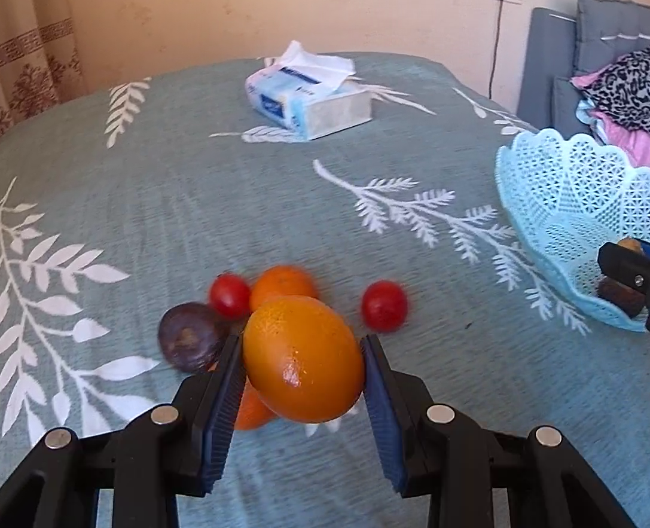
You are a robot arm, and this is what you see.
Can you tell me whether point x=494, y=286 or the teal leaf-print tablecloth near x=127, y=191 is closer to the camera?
Point x=494, y=286.
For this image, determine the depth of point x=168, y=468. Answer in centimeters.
About 6.1 cm from the camera.
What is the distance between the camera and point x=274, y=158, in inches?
Roughly 13.1 in.
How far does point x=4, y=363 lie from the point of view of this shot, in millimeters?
About 173 mm.
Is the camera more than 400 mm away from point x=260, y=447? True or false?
False.
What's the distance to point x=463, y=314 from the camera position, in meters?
Estimated at 0.221 m.
